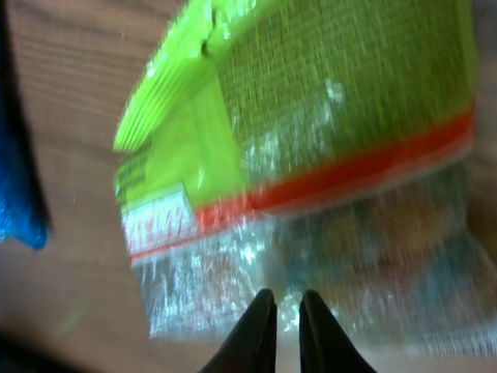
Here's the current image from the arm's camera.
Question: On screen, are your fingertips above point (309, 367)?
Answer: yes

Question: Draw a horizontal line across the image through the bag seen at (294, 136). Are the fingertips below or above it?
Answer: below

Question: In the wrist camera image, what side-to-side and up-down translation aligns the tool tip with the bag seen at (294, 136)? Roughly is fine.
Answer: 3 millimeters right / 36 millimeters up

